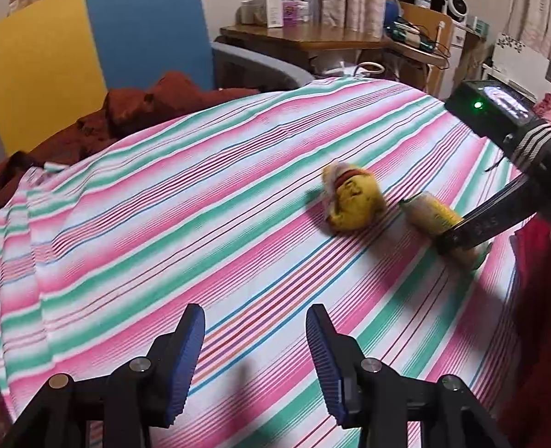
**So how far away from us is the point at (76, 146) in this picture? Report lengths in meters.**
I'd say 0.566 m.

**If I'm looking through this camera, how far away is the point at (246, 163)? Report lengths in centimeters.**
Maybe 32.8 cm.

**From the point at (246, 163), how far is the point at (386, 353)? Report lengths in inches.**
Roughly 9.9 in.

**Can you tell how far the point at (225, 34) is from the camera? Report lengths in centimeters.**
It's roughly 101.1 cm from the lens.

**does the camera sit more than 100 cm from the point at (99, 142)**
nope

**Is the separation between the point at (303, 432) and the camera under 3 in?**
nope

